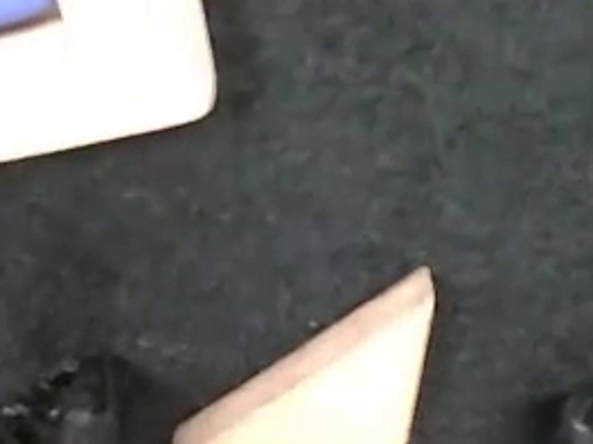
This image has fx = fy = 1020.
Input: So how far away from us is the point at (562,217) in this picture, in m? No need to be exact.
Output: About 0.11 m
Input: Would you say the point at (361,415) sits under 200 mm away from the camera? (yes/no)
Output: Yes
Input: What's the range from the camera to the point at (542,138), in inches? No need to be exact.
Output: About 4 in
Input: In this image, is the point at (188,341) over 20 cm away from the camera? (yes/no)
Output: No
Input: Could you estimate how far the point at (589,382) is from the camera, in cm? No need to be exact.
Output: About 12 cm
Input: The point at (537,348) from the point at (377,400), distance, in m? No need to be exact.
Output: About 0.02 m
